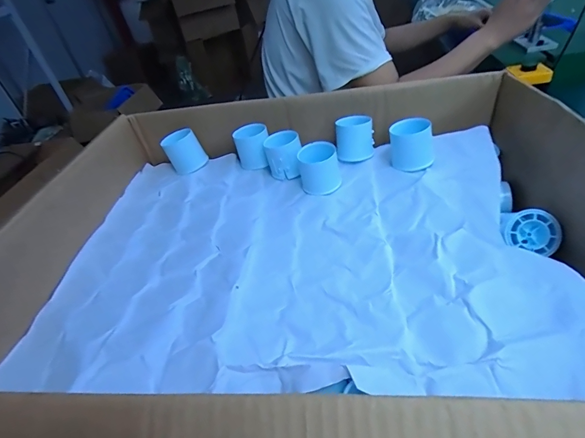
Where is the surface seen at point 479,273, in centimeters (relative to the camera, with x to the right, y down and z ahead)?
(17.0, 4.9, 30.8)

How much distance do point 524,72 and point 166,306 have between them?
80.1cm

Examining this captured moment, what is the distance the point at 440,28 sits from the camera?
1052mm

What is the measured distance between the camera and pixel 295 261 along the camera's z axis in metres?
0.383

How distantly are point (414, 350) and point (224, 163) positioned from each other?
38.6cm

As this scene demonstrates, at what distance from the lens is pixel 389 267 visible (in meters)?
0.352

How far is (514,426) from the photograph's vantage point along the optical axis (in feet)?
0.508

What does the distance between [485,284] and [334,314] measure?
13.6 cm

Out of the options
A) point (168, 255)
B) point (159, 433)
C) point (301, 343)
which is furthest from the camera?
point (168, 255)

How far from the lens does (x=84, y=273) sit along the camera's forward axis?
1.275 ft

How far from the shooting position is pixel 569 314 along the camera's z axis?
0.263 meters

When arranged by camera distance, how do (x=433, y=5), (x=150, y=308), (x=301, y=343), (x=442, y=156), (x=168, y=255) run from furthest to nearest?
(x=433, y=5) → (x=442, y=156) → (x=168, y=255) → (x=150, y=308) → (x=301, y=343)

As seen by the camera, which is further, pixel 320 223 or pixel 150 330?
pixel 320 223

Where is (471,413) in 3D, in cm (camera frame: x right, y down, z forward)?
(8.5, 9.2, 16.0)

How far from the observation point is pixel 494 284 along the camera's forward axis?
29.5 centimetres

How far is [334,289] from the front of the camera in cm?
34.5

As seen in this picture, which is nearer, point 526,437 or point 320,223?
point 526,437

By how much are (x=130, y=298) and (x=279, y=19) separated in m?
0.727

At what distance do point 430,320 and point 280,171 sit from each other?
280 millimetres

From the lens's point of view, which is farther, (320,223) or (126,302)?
(320,223)

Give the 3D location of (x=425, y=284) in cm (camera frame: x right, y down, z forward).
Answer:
(12.7, 6.3, 32.1)

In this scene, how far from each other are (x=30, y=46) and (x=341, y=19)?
91.77 inches

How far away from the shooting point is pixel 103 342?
0.305m
